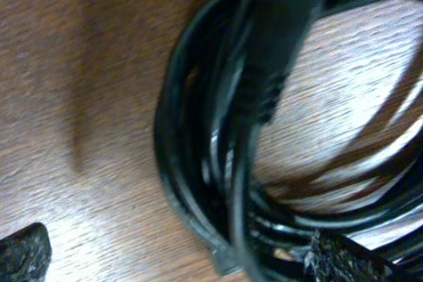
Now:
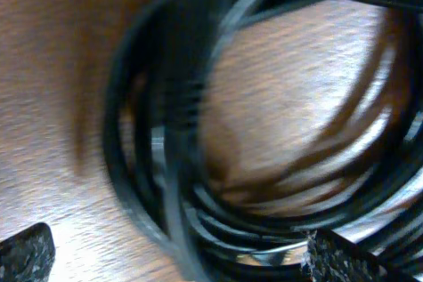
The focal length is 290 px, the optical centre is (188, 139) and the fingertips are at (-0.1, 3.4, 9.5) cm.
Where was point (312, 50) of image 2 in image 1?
[360, 48]
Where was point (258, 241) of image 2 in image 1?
[294, 237]
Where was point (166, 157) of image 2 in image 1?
[217, 150]
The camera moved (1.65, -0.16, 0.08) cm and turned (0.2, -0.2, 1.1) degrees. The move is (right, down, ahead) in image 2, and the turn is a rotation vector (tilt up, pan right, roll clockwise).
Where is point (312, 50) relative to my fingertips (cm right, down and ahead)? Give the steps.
Match in image 1: (360, 48)
Lens distortion: small
Corrected for the turn = (360, 48) rotated by (-0.2, 0.2, -1.1) degrees = (359, 46)
Parallax in x = 359 − 312 = 47 px
Pixels from centre = 359 − 188 = 171 px
Depth = (focal length × move right − pixels from centre × move ahead) ÷ parallax = (290 × 1.65 − 171 × 0.08) ÷ 47 = (478.5 − 13.68) ÷ 47 = 464.82 ÷ 47 = 9.9 cm
Right of the camera = (x − centre x) × depth ÷ focal length = (312 − 188) × 9.9 ÷ 290 = 4.2 cm
Down from the camera = (y − centre y) × depth ÷ focal length = (50 − 139) × 9.9 ÷ 290 = -3.0 cm
Offset = (right, down, depth) − fingertips = (4.2, -3.0, 9.9) − (-0.1, 3.4, 9.5) = (4.3, -6.4, 0.4) cm
Is that point where the fingertips would close? no
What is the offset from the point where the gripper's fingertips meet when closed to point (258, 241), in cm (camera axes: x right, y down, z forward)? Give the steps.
Match in image 1: (294, 237)
Lens distortion: small
Corrected for the turn = (294, 237) rotated by (-0.2, 0.2, -1.1) degrees = (297, 236)
Parallax in x = 297 − 258 = 39 px
Pixels from centre = 297 − 188 = 109 px
Depth = (focal length × move right − pixels from centre × move ahead) ÷ parallax = (290 × 1.65 − 109 × 0.08) ÷ 39 = (478.5 − 8.72) ÷ 39 = 469.78 ÷ 39 = 12.0 cm
Right of the camera = (x − centre x) × depth ÷ focal length = (258 − 188) × 12.0 ÷ 290 = 2.9 cm
Down from the camera = (y − centre y) × depth ÷ focal length = (241 − 139) × 12.0 ÷ 290 = 4.2 cm
Offset = (right, down, depth) − fingertips = (2.9, 4.2, 12.0) − (-0.1, 3.4, 9.5) = (3.0, 0.8, 2.5) cm
Is that point where the fingertips would close? no
